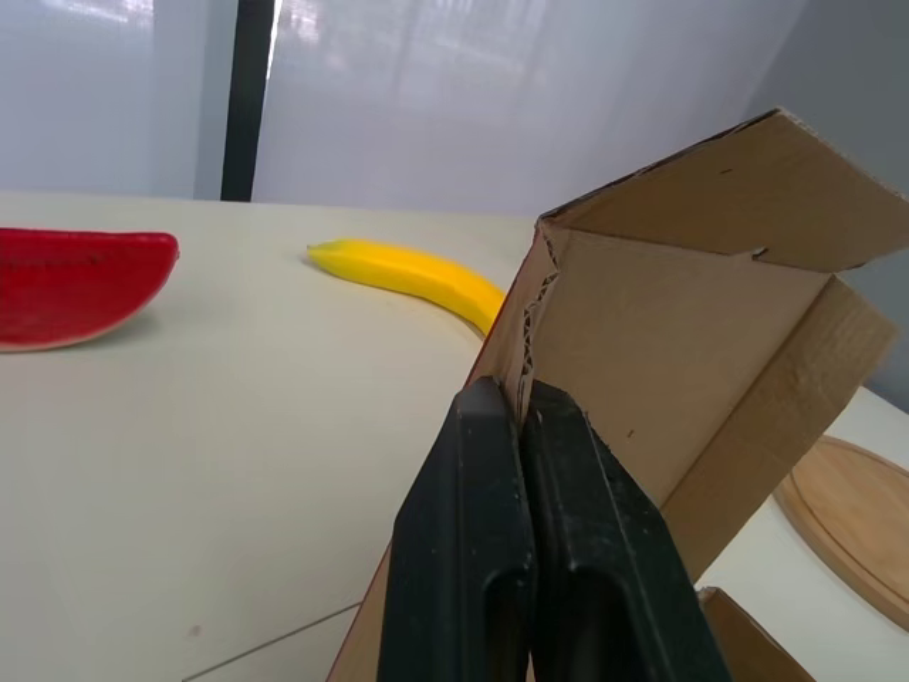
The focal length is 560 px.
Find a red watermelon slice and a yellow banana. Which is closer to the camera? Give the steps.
Red watermelon slice: at (71, 284), depth: about 28.1 cm
Yellow banana: at (374, 263), depth: about 45.4 cm
Comparison: 28.1 < 45.4
Answer: red watermelon slice
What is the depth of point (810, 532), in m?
0.377
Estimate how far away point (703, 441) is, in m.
0.229
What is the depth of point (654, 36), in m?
0.830
